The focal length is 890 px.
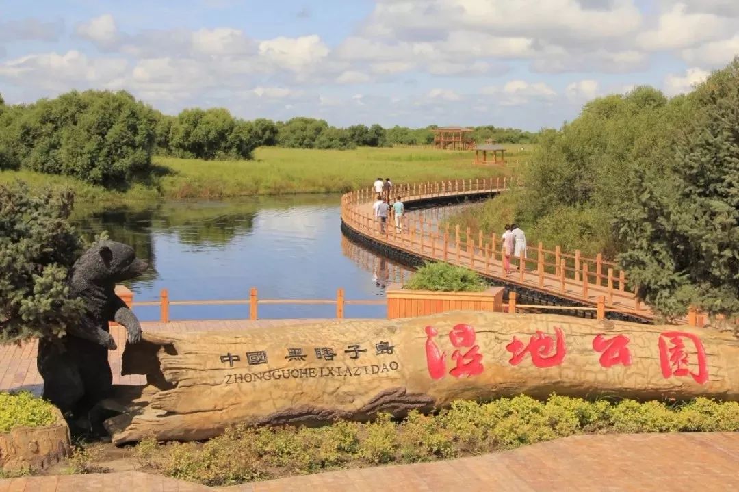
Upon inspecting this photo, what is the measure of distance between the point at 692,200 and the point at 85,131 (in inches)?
1951

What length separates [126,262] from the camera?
962 cm

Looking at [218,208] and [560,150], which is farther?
[218,208]

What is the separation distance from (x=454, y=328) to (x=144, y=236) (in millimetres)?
31899

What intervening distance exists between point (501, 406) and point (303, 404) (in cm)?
228

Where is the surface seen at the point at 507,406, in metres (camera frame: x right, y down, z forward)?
(1.58, 1.85, 10.19)

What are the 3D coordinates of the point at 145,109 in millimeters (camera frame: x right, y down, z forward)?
(-14733, -8998, 58344)

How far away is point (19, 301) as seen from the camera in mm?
8898

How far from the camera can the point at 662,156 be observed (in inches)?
720

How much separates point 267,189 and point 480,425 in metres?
55.9

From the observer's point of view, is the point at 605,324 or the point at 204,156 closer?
the point at 605,324

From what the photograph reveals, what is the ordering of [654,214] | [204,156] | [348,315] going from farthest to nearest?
1. [204,156]
2. [348,315]
3. [654,214]

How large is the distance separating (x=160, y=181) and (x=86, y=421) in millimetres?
51650

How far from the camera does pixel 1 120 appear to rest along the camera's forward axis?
62.2 metres

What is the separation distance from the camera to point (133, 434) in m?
9.34

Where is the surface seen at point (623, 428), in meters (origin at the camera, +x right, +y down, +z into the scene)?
(2.93, 2.11, 10.27)

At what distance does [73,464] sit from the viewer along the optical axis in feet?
27.5

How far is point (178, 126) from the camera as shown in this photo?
79.0 meters

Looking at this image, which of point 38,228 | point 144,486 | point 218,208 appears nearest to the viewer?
point 144,486

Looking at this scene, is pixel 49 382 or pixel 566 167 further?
pixel 566 167

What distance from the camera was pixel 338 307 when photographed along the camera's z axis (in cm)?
1670

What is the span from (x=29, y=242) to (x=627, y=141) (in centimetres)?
2723

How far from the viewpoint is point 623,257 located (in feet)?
39.9
